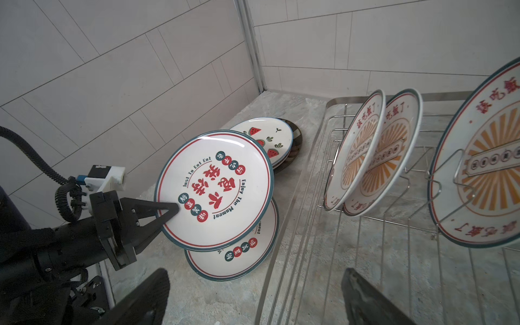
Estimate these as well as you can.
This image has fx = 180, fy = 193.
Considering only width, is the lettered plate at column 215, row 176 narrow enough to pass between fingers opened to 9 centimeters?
no
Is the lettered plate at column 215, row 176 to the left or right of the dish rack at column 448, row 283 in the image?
left
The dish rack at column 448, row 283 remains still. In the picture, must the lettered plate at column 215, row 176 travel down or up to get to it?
down
